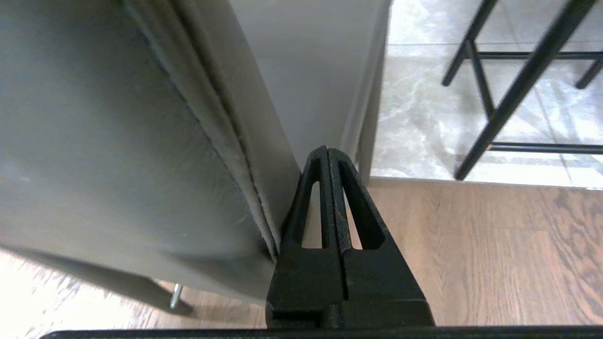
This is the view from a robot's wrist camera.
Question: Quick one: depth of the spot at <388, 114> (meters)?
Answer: Approximately 0.981 meters.

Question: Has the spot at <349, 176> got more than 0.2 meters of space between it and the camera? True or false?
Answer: False.

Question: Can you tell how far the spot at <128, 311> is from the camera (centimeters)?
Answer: Approximately 75.4 centimeters.

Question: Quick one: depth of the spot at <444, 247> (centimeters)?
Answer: Approximately 74.2 centimeters.

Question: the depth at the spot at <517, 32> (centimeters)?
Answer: Approximately 113.0 centimeters.

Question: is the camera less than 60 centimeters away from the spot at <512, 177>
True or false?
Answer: False.

